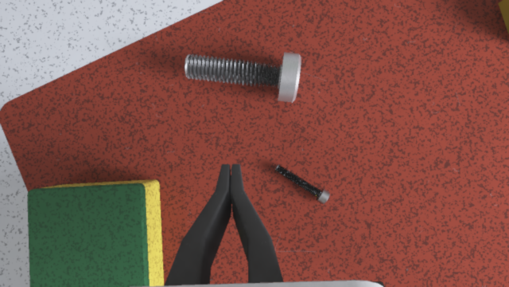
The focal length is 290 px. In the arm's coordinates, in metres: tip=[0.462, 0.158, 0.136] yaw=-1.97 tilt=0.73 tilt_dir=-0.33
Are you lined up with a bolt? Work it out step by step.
Bolt: pixel (305, 184)
Where the gripper would land if it went straight down: (240, 172)
Offset right in the picture ~ 0.043 m
Offset up in the picture ~ -0.009 m
Picture right, in the arm's axes = (cos(yaw), sin(yaw)) = (cos(-1.97), sin(-1.97)) = (-0.389, -0.921)
Picture up, in the arm's axes = (-sin(yaw), cos(yaw)) = (0.921, -0.389)
Move = offset right * picture right + offset up * picture up = 0.043 * (-0.389, -0.921) + (-0.009) * (0.921, -0.389) = (-0.025, -0.036) m
Goal = tip + move = (0.462, 0.158) + (-0.025, -0.036) = (0.437, 0.122) m
Distance to move = sqrt((-0.025)**2 + (-0.036)**2) = 0.044 m
Lined up (within 0.02 m)? 0.044 >= 0.02, so no
